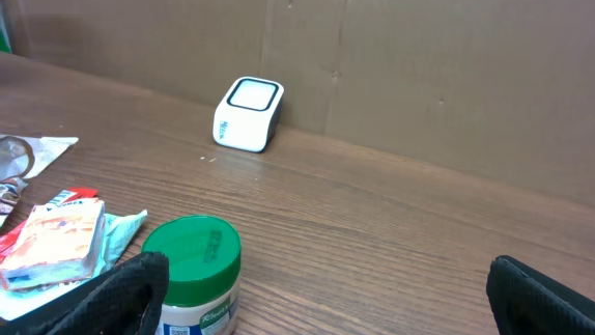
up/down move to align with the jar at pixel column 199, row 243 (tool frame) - 0.089 meters down
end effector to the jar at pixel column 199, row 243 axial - 0.115 meters
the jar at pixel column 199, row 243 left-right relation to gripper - Left
